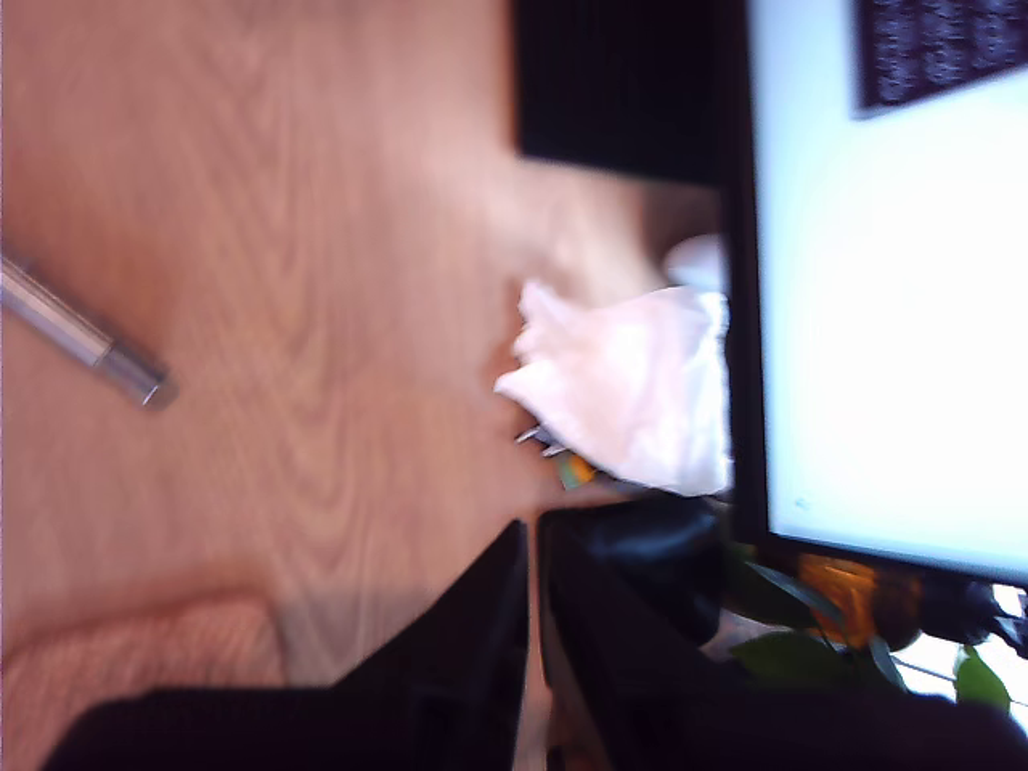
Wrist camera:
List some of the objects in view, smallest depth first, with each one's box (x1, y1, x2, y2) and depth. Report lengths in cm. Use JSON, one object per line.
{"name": "computer monitor", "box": [723, 0, 1028, 586], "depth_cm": 25.5}
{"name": "brown cloth", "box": [3, 594, 284, 771], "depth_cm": 26.7}
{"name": "silver metal pen", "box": [0, 255, 177, 410], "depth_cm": 28.5}
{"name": "green leafy plant", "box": [724, 545, 1010, 712], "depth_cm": 36.6}
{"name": "white tissue", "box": [495, 281, 729, 496], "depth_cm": 37.0}
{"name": "black glossy object", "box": [536, 493, 724, 646], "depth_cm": 39.9}
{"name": "white round object", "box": [663, 235, 728, 296], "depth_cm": 40.8}

